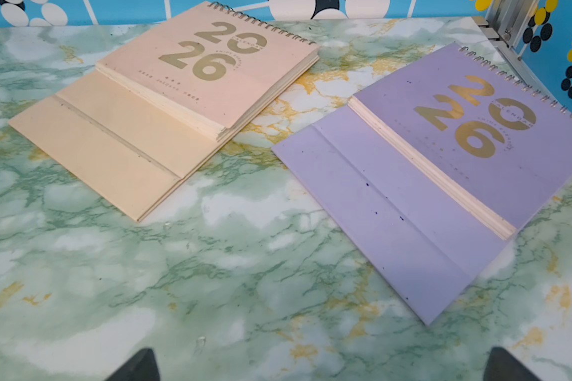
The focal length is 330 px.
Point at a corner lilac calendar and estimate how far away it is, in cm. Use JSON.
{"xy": [463, 144], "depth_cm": 25.2}
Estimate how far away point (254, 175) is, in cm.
23.8
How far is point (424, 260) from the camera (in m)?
0.200
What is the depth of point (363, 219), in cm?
21.7
